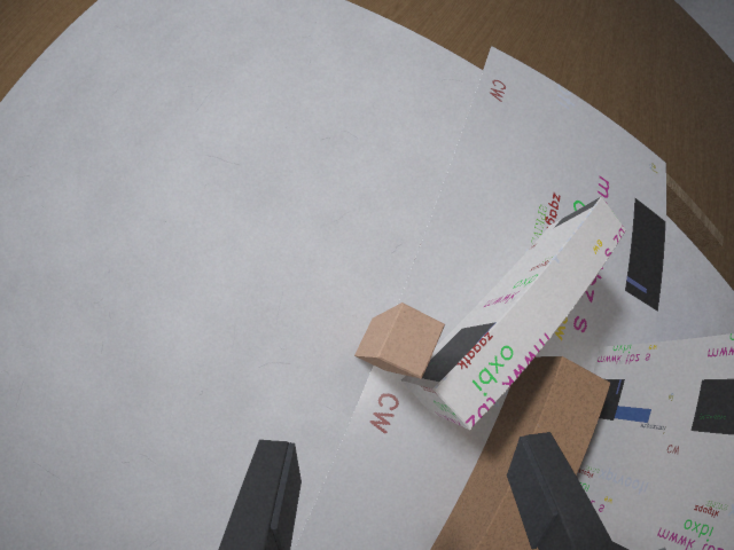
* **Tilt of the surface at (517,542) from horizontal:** 0°
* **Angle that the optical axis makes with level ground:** 75°
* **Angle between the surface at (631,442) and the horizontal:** 90°
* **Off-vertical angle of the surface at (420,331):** 90°
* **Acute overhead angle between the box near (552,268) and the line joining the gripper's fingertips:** 42°
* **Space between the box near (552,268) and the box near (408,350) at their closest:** 0.5 in
